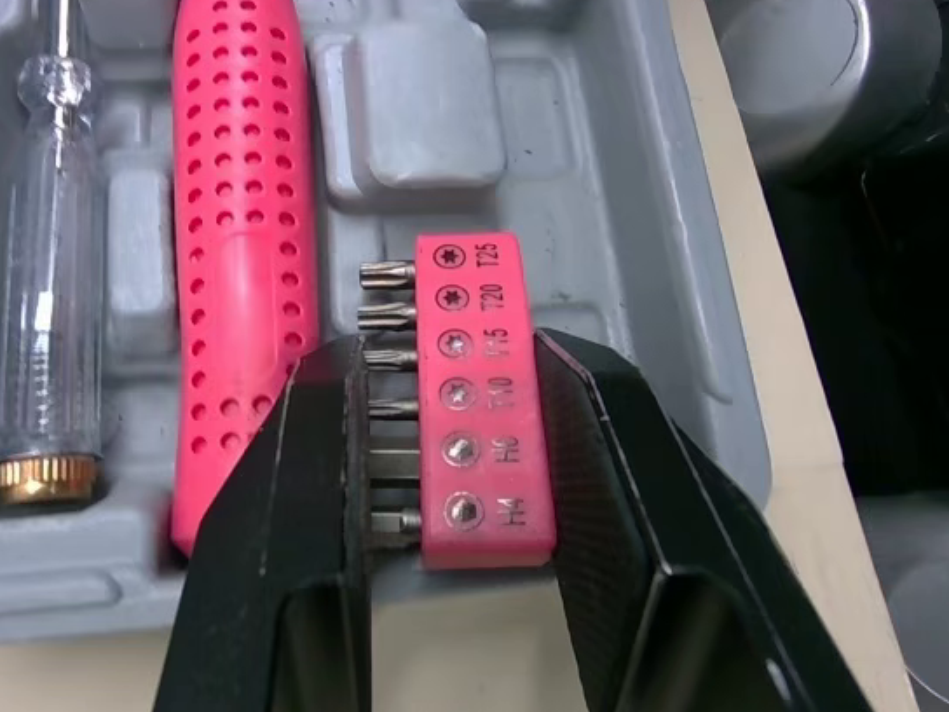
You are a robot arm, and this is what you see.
- Determine the physical width of the bit holder. Answer in cm.
= 1.6
- The case — depth (cm)?
= 10.4
- How far from the camera would you say the hammer is (cm)?
= 9.9
- Please estimate how far the hammer lies from the bit holder. Answer in cm.
= 4.3
